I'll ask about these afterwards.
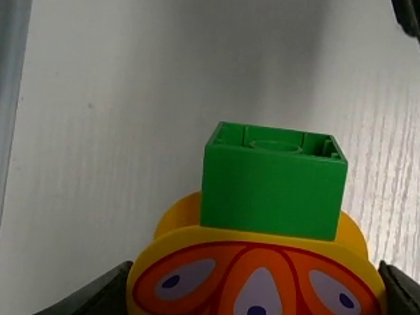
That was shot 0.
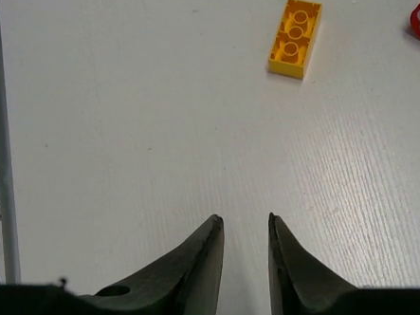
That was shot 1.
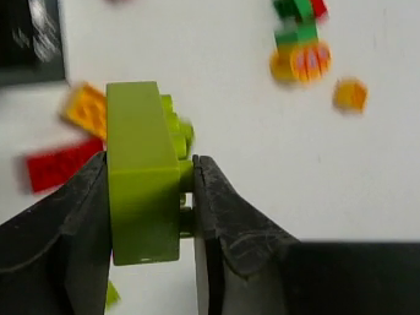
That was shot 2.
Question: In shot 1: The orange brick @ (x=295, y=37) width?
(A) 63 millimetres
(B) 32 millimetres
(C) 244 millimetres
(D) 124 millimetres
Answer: B

